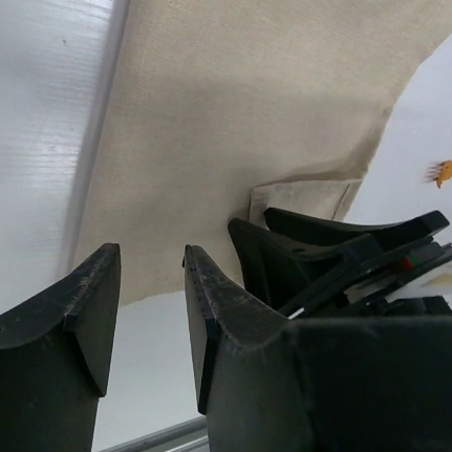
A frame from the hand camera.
For the fingertips to be even with the cloth seen at x=267, y=61, the arm must advance 15.4 cm.
The horizontal offset in the image from the tool tip to the cloth seen at x=267, y=61 is 7.0 cm to the right.
